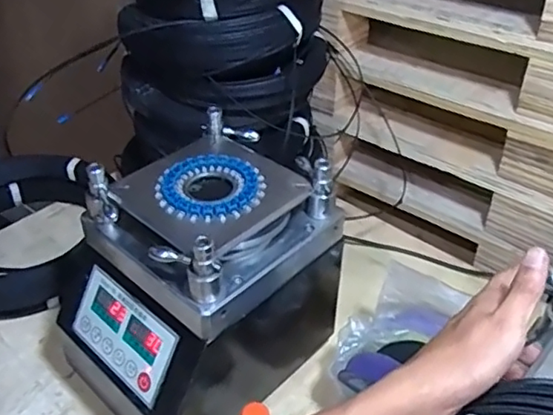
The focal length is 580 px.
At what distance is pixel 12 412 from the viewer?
28.34 inches

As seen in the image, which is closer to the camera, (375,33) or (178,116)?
(178,116)

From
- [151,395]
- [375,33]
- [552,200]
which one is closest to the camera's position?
[151,395]

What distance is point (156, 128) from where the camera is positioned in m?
0.942

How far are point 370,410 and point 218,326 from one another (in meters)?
0.223

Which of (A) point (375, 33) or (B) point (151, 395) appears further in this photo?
(A) point (375, 33)

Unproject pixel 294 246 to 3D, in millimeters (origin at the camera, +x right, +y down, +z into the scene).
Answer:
(19, 42, 629)

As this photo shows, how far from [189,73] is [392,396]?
0.629 meters

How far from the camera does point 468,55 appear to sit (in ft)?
3.153

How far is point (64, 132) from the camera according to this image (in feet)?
4.952

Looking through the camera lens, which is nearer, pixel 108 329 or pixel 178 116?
pixel 108 329

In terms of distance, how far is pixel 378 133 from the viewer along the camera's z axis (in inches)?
43.04

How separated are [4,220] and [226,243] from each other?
0.613 meters

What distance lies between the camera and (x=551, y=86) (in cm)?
84.9

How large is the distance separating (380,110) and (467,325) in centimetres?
74.4

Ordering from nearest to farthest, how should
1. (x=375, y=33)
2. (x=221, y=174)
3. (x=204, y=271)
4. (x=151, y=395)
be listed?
(x=204, y=271) < (x=151, y=395) < (x=221, y=174) < (x=375, y=33)

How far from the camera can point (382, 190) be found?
117.3 centimetres

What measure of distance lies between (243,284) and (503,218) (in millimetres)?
607

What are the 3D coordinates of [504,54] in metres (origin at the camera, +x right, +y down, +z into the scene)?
(0.341, -0.230, 0.881)

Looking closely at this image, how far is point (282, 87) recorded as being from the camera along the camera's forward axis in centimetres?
90.2

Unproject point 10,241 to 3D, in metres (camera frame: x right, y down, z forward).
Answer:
(-0.462, 0.059, 0.984)

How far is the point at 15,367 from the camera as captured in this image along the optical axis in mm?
776

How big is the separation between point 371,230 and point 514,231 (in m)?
0.235
